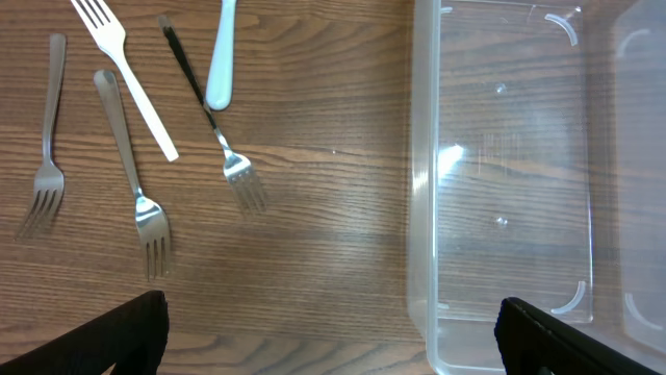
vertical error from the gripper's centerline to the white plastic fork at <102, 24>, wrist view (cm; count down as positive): -7.2
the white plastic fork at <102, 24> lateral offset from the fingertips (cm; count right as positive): -20.9
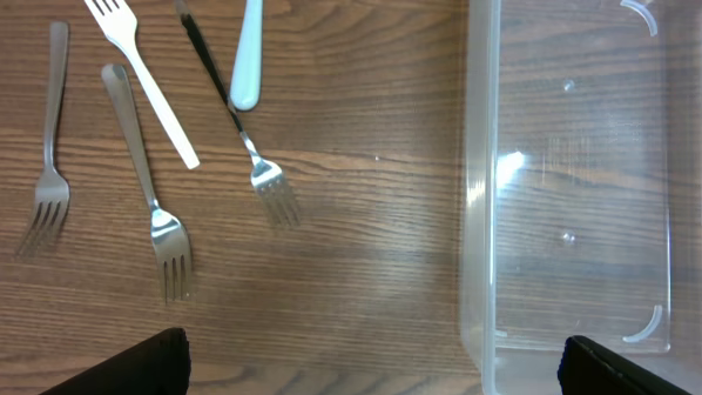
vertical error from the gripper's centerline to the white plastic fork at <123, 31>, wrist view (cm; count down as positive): -7.0
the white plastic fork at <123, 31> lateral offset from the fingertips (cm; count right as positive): -19.7
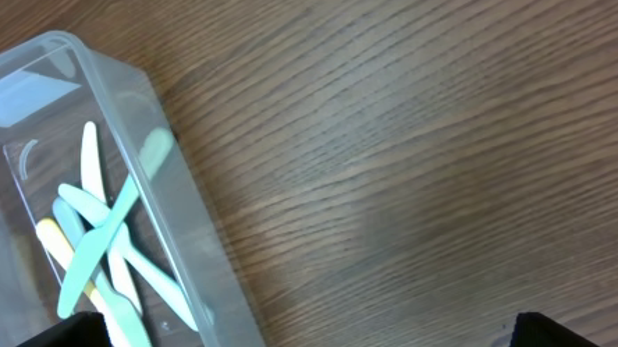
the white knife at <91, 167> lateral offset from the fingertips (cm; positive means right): -18.1
